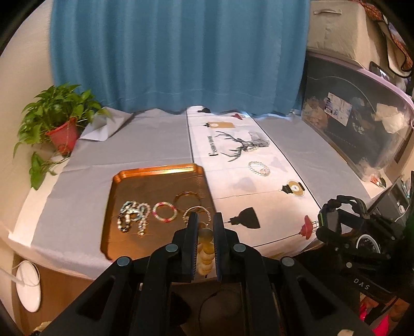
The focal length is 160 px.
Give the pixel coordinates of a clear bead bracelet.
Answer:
[259, 168]

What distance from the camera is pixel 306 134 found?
65.9 centimetres

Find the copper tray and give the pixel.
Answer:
[155,172]

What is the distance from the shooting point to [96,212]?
0.319 meters

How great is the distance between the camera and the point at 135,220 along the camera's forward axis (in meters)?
0.315

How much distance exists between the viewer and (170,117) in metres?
0.699

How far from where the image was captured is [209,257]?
118 mm

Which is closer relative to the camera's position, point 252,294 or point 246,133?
point 252,294

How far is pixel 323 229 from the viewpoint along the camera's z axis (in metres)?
0.145

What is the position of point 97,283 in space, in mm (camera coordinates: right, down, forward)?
(-44, 44, 42)

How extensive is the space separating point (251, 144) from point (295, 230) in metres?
0.345

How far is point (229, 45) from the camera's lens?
493mm

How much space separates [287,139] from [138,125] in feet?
2.127

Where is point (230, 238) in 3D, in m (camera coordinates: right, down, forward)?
(0.014, 0.036, 0.086)

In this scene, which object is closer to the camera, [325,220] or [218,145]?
[325,220]

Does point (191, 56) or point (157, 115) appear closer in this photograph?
point (191, 56)

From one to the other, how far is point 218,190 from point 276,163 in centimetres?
22.8

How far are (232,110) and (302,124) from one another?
40.7 centimetres

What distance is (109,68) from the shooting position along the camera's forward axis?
18.76 inches

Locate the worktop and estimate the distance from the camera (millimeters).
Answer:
(155, 139), 552 millimeters
